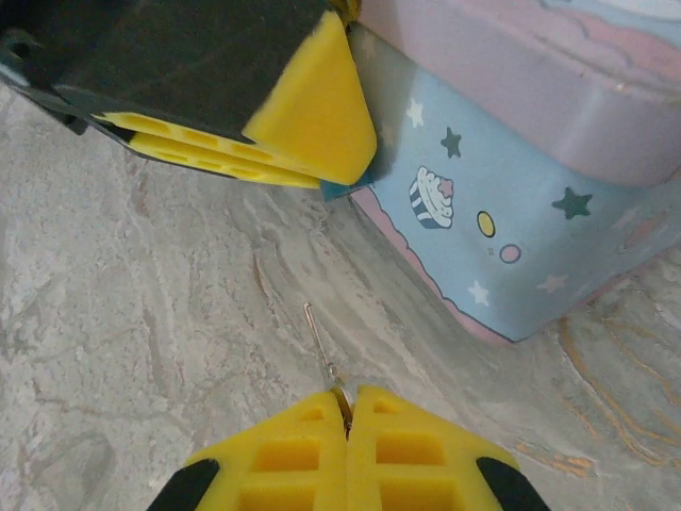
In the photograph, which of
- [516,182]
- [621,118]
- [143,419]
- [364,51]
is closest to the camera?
[621,118]

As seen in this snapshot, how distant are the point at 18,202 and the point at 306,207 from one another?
0.198 meters

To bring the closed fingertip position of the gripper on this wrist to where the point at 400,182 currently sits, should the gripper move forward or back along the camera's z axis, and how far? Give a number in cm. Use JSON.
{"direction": "forward", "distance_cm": 2.6}

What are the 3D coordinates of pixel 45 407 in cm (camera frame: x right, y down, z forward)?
(-13.5, 6.9, 18.7)

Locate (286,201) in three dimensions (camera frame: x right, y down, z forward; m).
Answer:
(-0.028, -0.028, 0.214)

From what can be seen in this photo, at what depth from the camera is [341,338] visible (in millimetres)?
172

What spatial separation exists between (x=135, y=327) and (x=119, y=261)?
0.044m

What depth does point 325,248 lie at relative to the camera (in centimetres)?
19.5

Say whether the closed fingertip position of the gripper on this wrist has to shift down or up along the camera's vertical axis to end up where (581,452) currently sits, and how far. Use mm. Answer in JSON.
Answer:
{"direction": "down", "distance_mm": 29}

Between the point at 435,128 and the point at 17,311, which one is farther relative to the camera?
the point at 17,311

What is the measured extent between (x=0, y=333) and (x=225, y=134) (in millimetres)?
207

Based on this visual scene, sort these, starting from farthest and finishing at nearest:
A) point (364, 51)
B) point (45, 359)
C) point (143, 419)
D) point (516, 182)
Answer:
1. point (45, 359)
2. point (143, 419)
3. point (364, 51)
4. point (516, 182)

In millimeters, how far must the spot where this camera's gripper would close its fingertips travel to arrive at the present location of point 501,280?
47

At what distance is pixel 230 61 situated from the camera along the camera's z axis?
0.086 m

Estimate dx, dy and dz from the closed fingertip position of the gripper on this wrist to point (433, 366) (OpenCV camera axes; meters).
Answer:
(0.034, 0.007, 0.065)

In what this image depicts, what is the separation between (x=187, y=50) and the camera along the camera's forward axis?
0.277ft

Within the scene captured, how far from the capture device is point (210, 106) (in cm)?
8.7

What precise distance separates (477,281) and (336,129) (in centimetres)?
5.2

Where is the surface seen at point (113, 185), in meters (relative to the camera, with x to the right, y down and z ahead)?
(-0.139, -0.043, 0.251)

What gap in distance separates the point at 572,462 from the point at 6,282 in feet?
0.937

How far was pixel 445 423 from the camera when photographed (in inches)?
2.95

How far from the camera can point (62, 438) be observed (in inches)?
6.99

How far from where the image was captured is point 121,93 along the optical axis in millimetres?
82

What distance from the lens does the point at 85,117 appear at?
0.099 m

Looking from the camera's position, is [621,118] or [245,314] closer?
[621,118]

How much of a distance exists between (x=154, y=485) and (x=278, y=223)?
12.3 cm

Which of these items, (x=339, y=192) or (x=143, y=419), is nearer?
(x=339, y=192)
